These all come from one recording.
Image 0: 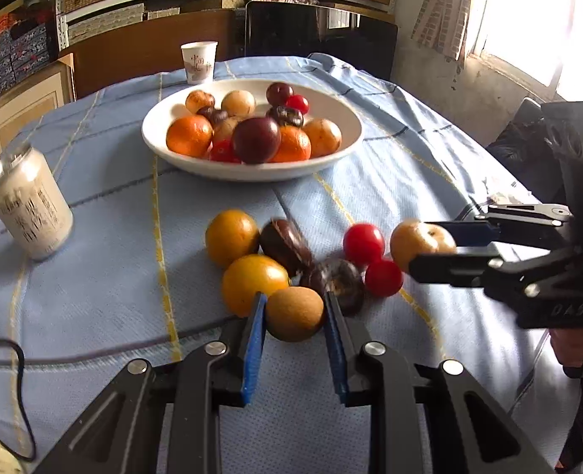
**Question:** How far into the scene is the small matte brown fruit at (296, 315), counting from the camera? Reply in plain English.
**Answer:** Close to 10.5 cm.

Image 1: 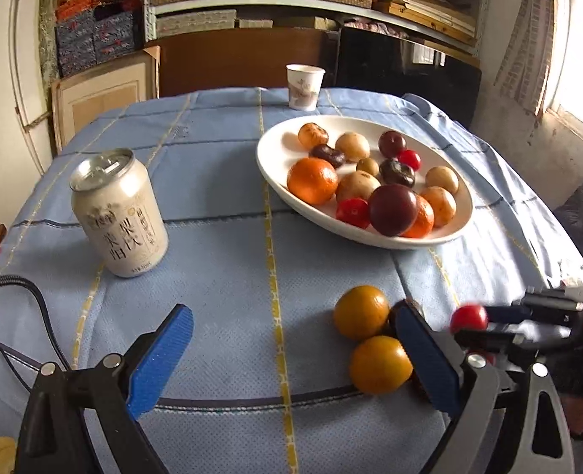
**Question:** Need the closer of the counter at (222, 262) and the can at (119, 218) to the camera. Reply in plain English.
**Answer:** Looks like the can.

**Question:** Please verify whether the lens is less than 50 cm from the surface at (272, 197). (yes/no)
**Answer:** Yes.

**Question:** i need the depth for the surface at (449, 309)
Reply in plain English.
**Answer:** Somewhere near 18.5 cm.

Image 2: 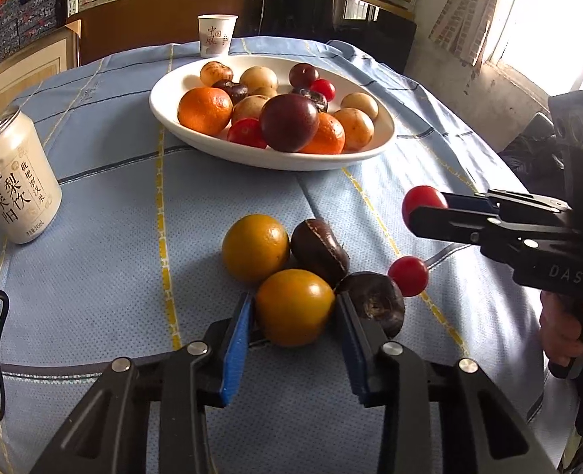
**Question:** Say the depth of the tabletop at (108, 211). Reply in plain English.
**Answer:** Its depth is about 15.3 cm.

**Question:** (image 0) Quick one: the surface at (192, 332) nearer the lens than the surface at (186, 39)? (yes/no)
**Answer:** Yes.

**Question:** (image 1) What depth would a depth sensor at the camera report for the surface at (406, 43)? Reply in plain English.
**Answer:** 94.6 cm.

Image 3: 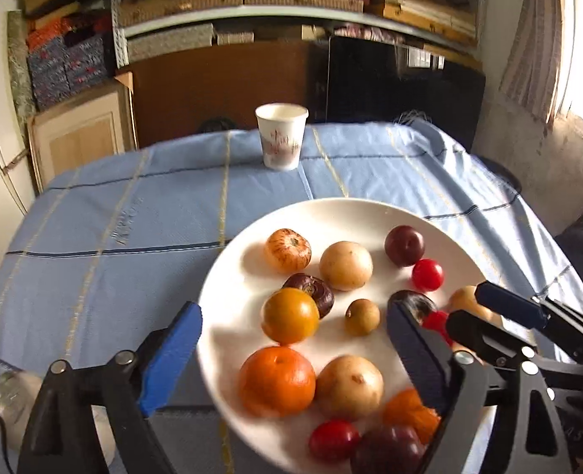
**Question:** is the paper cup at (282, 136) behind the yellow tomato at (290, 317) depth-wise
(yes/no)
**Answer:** Yes.

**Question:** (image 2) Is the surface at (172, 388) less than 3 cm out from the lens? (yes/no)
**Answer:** No.

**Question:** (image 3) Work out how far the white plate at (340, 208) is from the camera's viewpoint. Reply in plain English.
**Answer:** Around 26.3 cm.

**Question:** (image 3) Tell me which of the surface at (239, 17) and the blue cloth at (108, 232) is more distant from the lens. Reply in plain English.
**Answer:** the surface at (239, 17)

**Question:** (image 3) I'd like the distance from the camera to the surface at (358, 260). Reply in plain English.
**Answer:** The surface at (358, 260) sits about 20.8 cm away.

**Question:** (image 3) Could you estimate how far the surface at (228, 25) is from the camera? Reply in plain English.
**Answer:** Somewhere near 84.4 cm.

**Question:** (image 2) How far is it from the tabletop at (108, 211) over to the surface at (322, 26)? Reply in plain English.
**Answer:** Approximately 135.1 cm.

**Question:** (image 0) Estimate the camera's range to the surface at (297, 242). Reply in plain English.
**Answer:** That's 15.5 cm.

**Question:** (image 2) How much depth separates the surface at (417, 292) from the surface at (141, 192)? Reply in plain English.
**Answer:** By about 2.3 cm.

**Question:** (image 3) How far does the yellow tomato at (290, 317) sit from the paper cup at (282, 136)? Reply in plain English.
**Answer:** ~25.2 cm

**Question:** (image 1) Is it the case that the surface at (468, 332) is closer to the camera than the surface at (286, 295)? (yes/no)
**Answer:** Yes.

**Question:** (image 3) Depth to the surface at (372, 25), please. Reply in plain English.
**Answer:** Depth: 90.5 cm.

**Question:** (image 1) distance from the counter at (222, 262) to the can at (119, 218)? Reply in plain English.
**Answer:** I get 8.9 cm.

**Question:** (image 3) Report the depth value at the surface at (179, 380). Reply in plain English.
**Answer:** Depth: 16.3 cm.

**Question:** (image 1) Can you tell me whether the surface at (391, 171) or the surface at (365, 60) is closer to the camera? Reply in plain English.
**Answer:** Pretty sure it's the surface at (391, 171).

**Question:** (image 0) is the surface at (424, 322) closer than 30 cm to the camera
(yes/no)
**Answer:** Yes.

